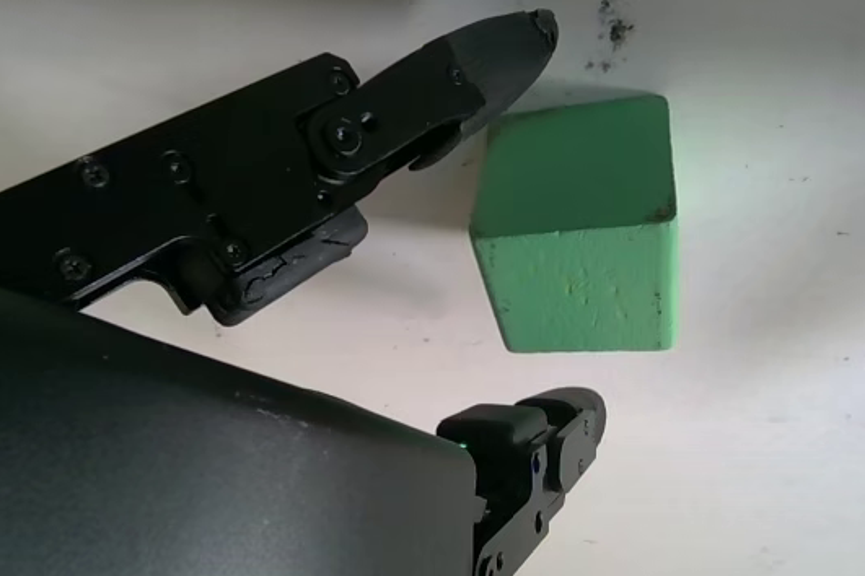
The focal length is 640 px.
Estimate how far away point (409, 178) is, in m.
0.204
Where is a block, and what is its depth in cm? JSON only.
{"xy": [582, 235], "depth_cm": 14.5}
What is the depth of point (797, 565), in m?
0.379
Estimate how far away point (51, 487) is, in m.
0.052
